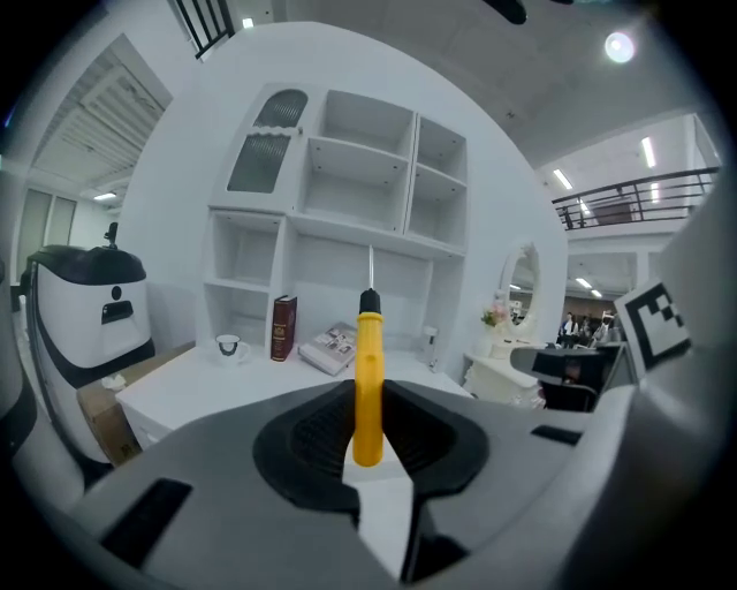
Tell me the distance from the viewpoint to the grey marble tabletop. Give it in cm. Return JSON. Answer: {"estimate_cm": null}
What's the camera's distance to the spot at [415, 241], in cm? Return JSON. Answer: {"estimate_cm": 62.1}
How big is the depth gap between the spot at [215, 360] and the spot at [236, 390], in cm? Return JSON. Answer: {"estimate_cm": 9.1}
